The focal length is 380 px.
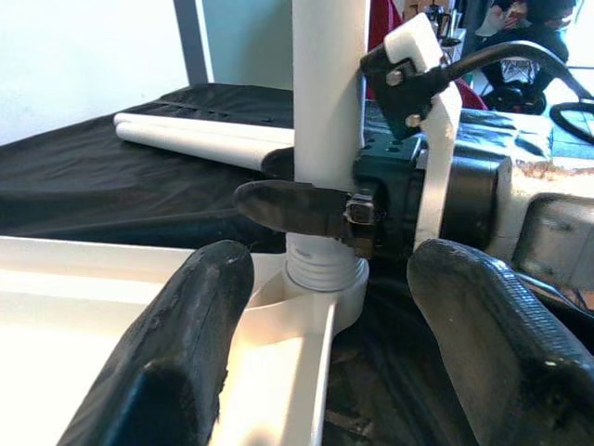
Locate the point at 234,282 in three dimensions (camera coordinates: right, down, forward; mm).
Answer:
(-15, 14, 85)

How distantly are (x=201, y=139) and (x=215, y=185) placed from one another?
0.05 meters

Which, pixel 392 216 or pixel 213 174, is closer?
pixel 392 216

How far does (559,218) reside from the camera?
14.0cm

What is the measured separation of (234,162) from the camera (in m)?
0.34

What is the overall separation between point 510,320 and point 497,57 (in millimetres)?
120

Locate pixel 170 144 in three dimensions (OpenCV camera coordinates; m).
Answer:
(-0.136, -0.082, 0.388)

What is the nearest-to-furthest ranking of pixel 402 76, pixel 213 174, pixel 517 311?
pixel 517 311 → pixel 402 76 → pixel 213 174

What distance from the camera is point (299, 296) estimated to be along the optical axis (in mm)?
201

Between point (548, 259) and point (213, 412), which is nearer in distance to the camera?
point (213, 412)

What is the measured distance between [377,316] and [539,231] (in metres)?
0.10

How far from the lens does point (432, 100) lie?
0.460 feet

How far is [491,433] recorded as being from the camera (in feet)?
0.22

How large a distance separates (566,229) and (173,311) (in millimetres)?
144

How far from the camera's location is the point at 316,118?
6.32 inches

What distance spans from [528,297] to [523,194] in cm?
9.5

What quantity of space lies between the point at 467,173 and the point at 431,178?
0.02 m

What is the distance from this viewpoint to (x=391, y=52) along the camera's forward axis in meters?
0.14

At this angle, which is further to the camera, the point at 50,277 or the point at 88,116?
the point at 88,116

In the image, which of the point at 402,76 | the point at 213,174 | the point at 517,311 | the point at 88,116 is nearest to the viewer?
the point at 517,311

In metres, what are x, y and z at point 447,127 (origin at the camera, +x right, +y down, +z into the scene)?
(0.055, -0.036, 0.140)

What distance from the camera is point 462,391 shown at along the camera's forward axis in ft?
0.25

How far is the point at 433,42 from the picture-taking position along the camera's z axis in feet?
0.46
